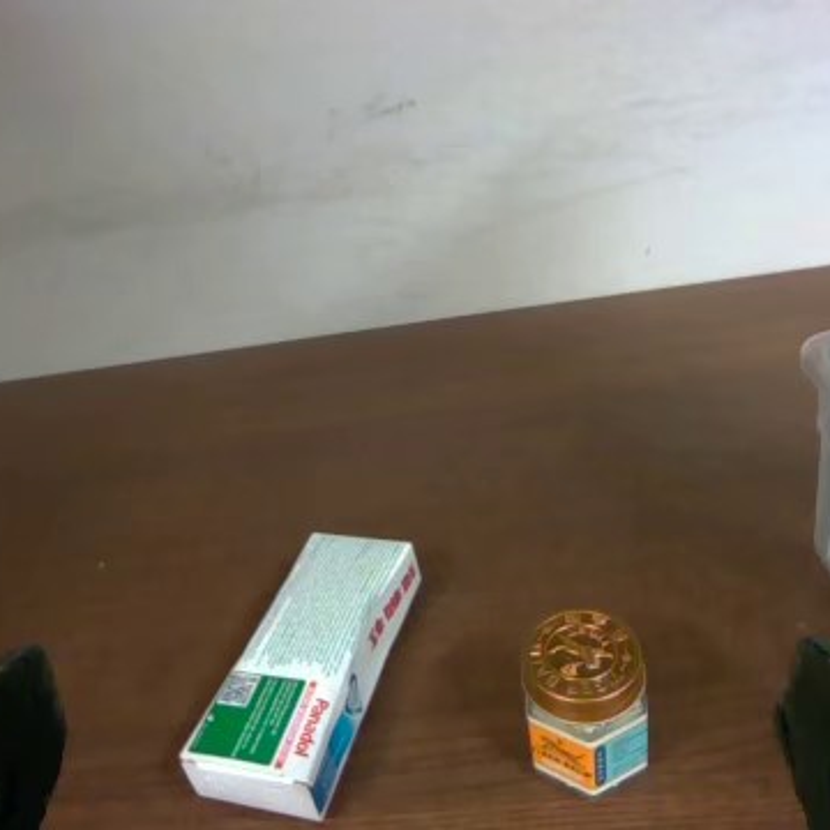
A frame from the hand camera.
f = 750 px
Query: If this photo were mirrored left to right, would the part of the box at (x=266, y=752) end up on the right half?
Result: yes
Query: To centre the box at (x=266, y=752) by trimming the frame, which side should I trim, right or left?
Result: right
